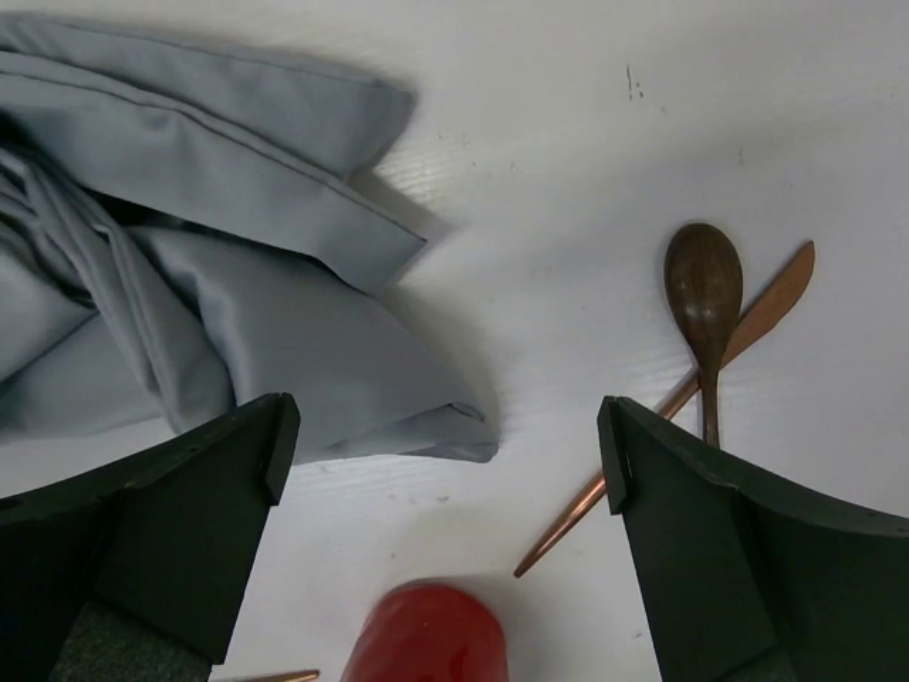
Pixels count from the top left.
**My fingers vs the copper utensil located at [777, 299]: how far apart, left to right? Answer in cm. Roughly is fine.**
Right by 14 cm.

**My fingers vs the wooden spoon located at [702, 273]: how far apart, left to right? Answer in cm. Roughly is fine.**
Right by 10 cm.

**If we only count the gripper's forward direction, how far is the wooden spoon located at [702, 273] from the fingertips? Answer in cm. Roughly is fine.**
9 cm.

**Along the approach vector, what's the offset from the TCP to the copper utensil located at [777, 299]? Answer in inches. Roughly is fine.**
3 in.

